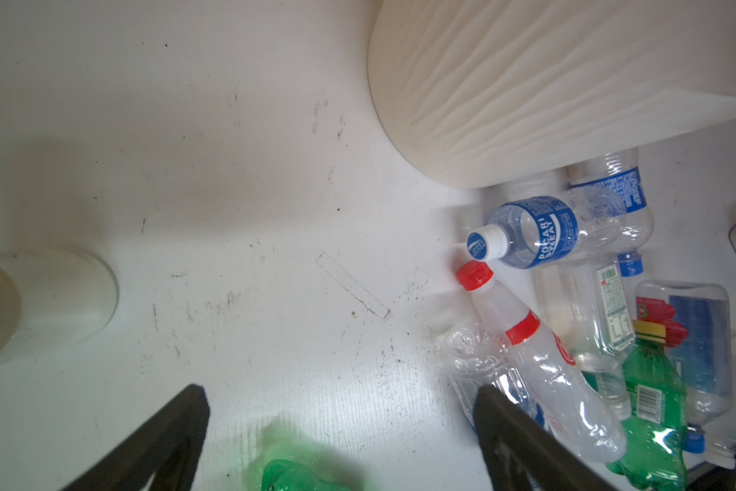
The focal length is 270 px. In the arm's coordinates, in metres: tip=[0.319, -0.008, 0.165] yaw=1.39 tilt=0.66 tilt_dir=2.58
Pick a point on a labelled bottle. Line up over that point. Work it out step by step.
Labelled bottle: at (540, 228)
Spot straight below the gripper: (293, 331)
Gap right in the image: about 0.207 m
Gap up in the image: about 0.081 m
Image right, in the arm's axes = (cos(yaw), sin(yaw)) = (cos(1.39), sin(1.39)) = (0.180, 0.984)
Image up, in the arm's axes = (-sin(yaw), cos(yaw)) = (-0.984, 0.180)
Move = gap right * image right + gap up * image up = 0.207 * (0.180, 0.984) + 0.081 * (-0.984, 0.180) = (-0.042, 0.218) m
Target = tip + move = (0.319, -0.008) + (-0.042, 0.218) = (0.277, 0.210) m
Length of the move = sqrt((-0.042)^2 + 0.218^2) = 0.222 m
Lined up to begin with (within 0.02 m)? 0.222 >= 0.02, so no
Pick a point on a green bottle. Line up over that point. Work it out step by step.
Green bottle: at (655, 426)
Spot straight below the gripper: (293, 331)
Gap right in the image: about 0.361 m
Gap up in the image: about -0.099 m
Image right, in the arm's axes = (cos(yaw), sin(yaw)) = (cos(1.39), sin(1.39)) = (0.180, 0.984)
Image up, in the arm's axes = (-sin(yaw), cos(yaw)) = (-0.984, 0.180)
Move = gap right * image right + gap up * image up = 0.361 * (0.180, 0.984) + (-0.099) * (-0.984, 0.180) = (0.162, 0.337) m
Target = tip + move = (0.319, -0.008) + (0.162, 0.337) = (0.481, 0.329) m
Length of the move = sqrt(0.162^2 + 0.337^2) = 0.374 m
Lined up to begin with (within 0.02 m)? 0.374 >= 0.02, so no
